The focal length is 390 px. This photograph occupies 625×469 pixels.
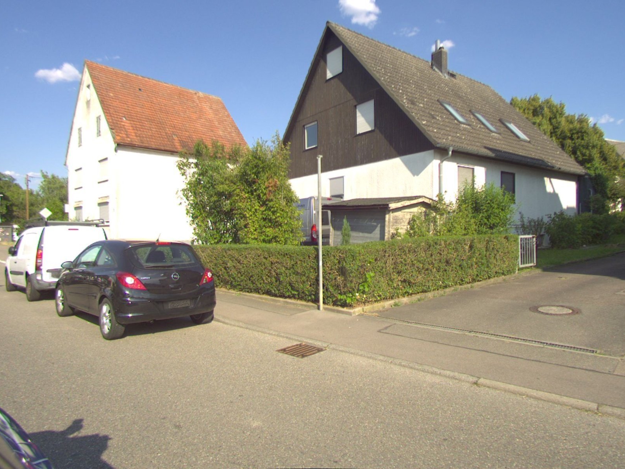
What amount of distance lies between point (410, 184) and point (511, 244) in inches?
179

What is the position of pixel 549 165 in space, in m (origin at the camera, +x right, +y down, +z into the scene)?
(10.55, -3.01, 17.22)

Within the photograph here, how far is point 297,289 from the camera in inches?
318

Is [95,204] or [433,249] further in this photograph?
[95,204]

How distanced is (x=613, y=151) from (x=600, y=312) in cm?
3262

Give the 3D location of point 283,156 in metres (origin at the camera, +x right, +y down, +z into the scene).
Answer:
(-0.78, -2.06, 10.55)

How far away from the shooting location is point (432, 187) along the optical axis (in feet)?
43.1

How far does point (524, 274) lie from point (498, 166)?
640cm

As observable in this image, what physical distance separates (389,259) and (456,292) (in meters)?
2.10

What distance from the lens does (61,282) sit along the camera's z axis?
7.69m

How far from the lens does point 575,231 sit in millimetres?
17221

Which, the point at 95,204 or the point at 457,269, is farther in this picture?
the point at 95,204

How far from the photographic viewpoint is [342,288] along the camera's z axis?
7334 mm

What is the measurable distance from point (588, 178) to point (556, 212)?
4.40 metres

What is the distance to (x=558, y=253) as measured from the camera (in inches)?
584

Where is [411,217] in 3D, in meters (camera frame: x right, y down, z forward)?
(2.81, -0.47, 11.04)

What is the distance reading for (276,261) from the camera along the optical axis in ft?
27.3

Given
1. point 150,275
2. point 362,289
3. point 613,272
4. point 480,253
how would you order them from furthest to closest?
point 613,272 → point 480,253 → point 362,289 → point 150,275

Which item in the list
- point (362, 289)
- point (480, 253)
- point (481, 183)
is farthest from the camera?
point (481, 183)

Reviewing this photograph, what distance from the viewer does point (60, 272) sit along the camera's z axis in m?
7.94

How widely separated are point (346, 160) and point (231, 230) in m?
6.88

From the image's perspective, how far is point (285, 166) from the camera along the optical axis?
10.5 m

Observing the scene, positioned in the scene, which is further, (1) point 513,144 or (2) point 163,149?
(2) point 163,149
